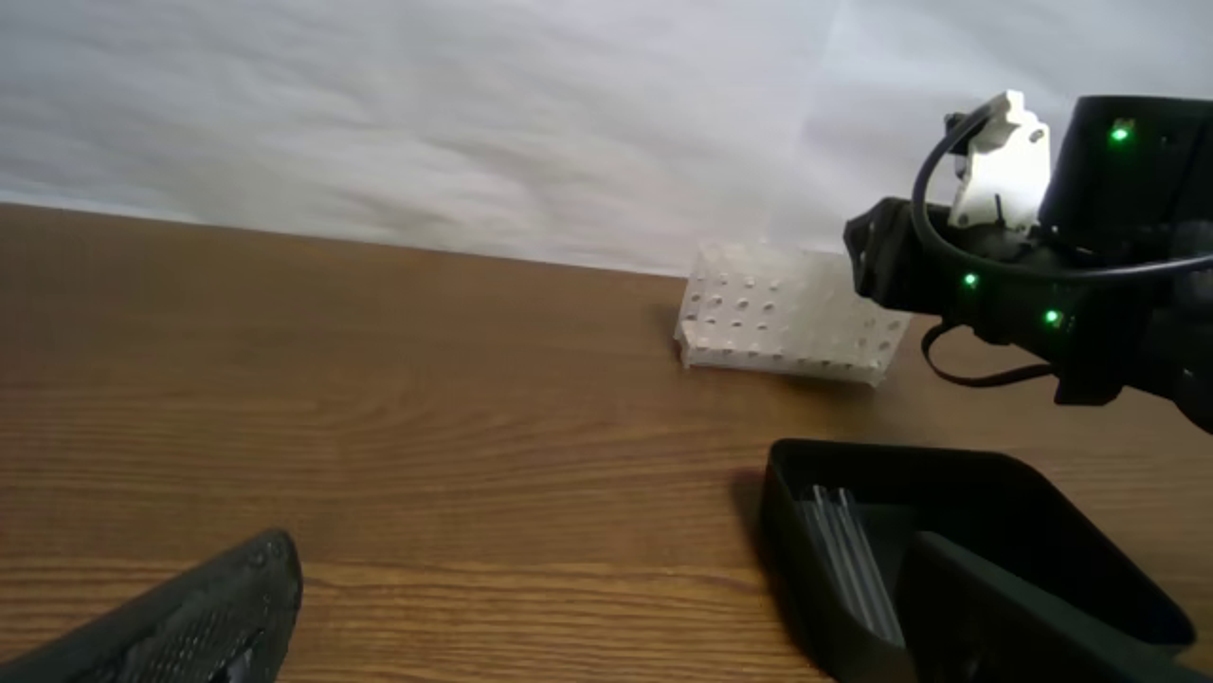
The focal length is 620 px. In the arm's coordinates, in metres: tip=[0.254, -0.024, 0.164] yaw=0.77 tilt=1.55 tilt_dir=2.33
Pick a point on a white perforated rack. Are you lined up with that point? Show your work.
White perforated rack: at (778, 315)
Spot straight below the gripper: below the image
Offset right in the image ~ 0.146 m
Offset up in the image ~ 0.383 m
Image right, in the arm's axes = (cos(yaw), sin(yaw)) = (cos(0.77), sin(0.77)) = (0.718, 0.696)
Image up, in the arm's axes = (-sin(yaw), cos(yaw)) = (-0.696, 0.718)
Move = offset right * image right + offset up * image up = 0.146 * (0.718, 0.696) + 0.383 * (-0.696, 0.718) = (-0.162, 0.377) m
Target = tip + move = (0.254, -0.024) + (-0.162, 0.377) = (0.092, 0.353) m
Length of the move = sqrt((-0.162)**2 + 0.377**2) = 0.410 m
Lined up (within 0.02 m)? 0.410 >= 0.02, so no
